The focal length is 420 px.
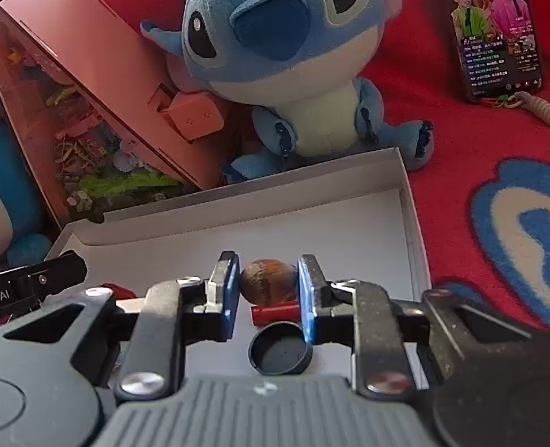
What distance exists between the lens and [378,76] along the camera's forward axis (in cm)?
34.6

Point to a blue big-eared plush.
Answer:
(288, 39)

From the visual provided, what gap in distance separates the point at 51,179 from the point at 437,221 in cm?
32.6

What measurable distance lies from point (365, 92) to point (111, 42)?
0.685 feet

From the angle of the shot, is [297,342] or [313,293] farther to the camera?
[297,342]

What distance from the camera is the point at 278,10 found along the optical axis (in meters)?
0.220

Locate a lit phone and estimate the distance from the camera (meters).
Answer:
[487,5], 0.282 meters

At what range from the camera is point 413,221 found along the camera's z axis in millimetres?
226

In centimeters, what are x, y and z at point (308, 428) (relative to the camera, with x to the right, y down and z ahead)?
(0.5, 2.8, 5.2)

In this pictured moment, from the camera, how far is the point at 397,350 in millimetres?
70

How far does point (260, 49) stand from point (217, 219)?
13.7cm

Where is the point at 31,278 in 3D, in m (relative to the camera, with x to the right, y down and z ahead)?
(-0.114, 0.030, 0.175)

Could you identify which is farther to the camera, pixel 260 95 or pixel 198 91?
pixel 198 91

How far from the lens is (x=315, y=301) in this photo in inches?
3.91

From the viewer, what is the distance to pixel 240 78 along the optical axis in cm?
25.9

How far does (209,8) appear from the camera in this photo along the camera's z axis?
0.770ft

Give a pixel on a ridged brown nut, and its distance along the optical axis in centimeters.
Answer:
[269,281], 13.3 centimeters

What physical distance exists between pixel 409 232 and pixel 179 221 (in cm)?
17.9

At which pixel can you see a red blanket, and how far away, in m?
[526,152], 0.258 m

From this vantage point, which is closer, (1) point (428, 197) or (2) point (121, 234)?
(1) point (428, 197)

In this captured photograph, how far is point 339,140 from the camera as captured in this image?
287mm
